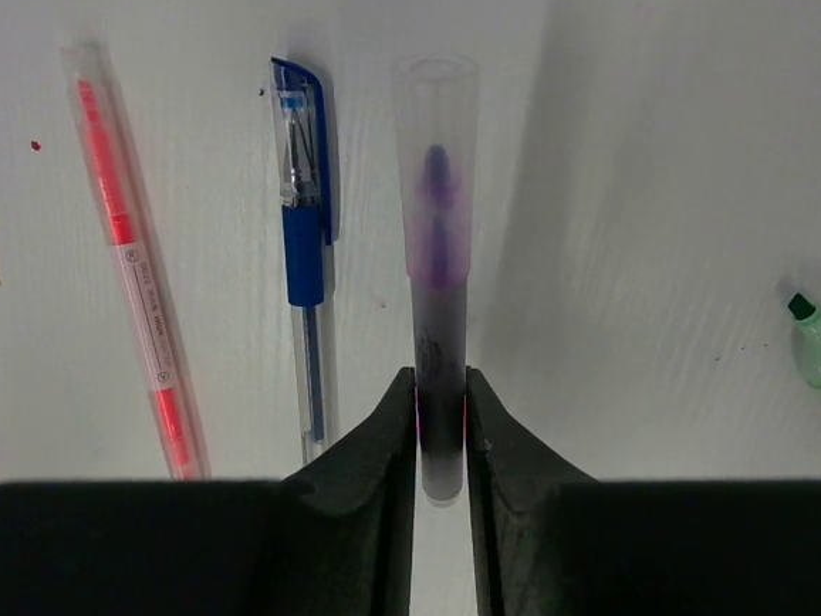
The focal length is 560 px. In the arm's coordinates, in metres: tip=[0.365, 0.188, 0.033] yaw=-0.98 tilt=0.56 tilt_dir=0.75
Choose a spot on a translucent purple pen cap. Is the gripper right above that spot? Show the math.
Translucent purple pen cap: at (436, 88)
Spot straight below the gripper: (440, 381)
Gap right in the picture: about -0.002 m
Gap up in the picture: about 0.074 m
Picture right, in the arm's axes = (cos(yaw), sin(yaw)) = (cos(-0.98), sin(-0.98)) = (0.557, -0.830)
Picture up, in the arm's axes = (-sin(yaw), cos(yaw)) = (0.830, 0.557)
Move = gap right * picture right + gap up * picture up = -0.002 * (0.557, -0.830) + 0.074 * (0.830, 0.557) = (0.060, 0.043) m
Target = tip + move = (0.365, 0.188) + (0.060, 0.043) = (0.425, 0.231) m
Length of the move = sqrt(0.060^2 + 0.043^2) = 0.074 m
Lined up (within 0.02 m)? 0.074 >= 0.02, so no
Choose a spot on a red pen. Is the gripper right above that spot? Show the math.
Red pen: at (91, 100)
Spot straight below the gripper: (440, 381)
Gap right in the picture: about -0.101 m
Gap up in the picture: about 0.074 m
Picture right, in the arm's axes = (cos(yaw), sin(yaw)) = (cos(-0.98), sin(-0.98)) = (0.557, -0.830)
Picture up, in the arm's axes = (-sin(yaw), cos(yaw)) = (0.830, 0.557)
Move = gap right * picture right + gap up * picture up = -0.101 * (0.557, -0.830) + 0.074 * (0.830, 0.557) = (0.005, 0.125) m
Target = tip + move = (0.365, 0.188) + (0.005, 0.125) = (0.370, 0.313) m
Length of the move = sqrt(0.005^2 + 0.125^2) = 0.125 m
Lined up (within 0.02 m)? 0.125 >= 0.02, so no
